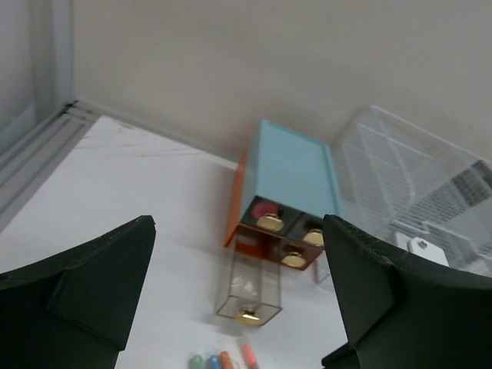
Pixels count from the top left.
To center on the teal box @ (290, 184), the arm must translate right.
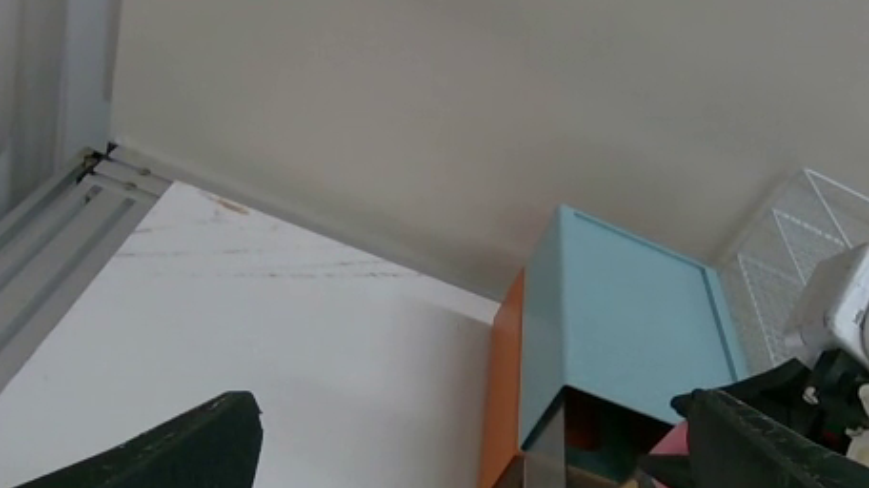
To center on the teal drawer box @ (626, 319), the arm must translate right.
